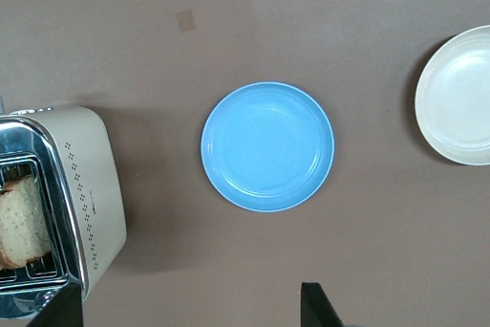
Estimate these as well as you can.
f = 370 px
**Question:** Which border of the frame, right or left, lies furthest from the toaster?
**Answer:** right

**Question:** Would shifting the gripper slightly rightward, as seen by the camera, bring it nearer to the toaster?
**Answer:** no

